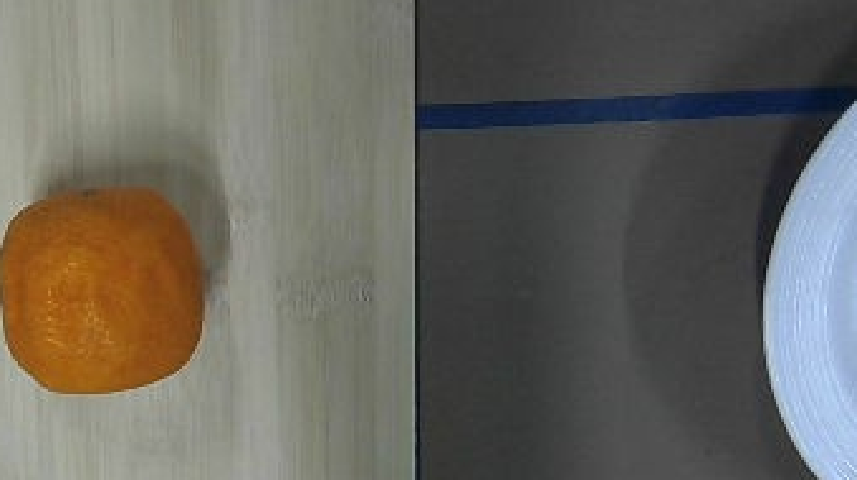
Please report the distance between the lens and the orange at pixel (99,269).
15.2 inches
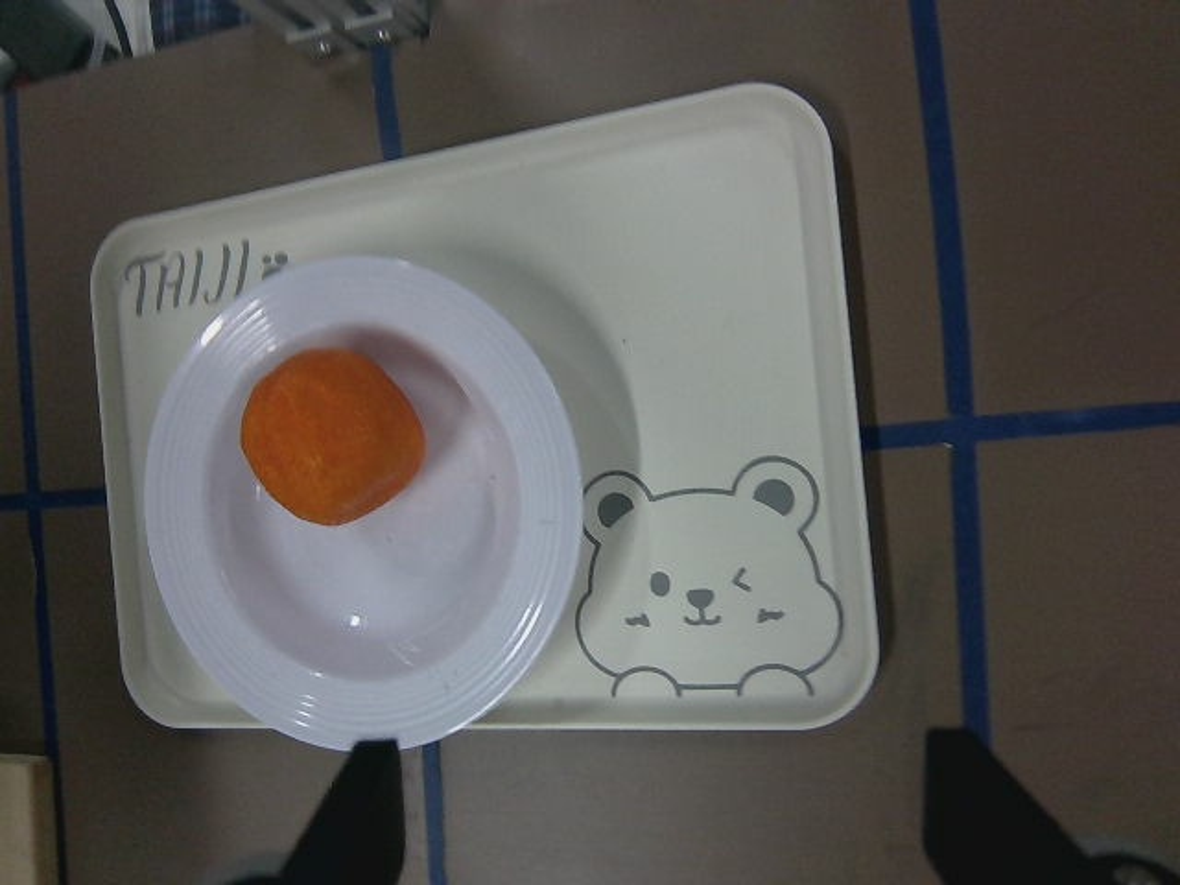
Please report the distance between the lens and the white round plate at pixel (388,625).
16.2 inches
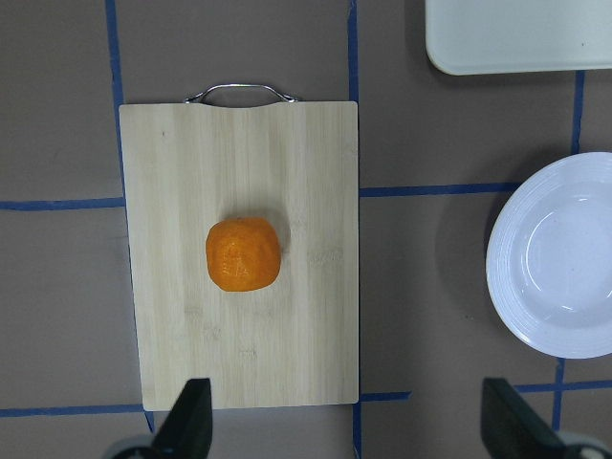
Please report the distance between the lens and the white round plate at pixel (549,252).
19.3 inches
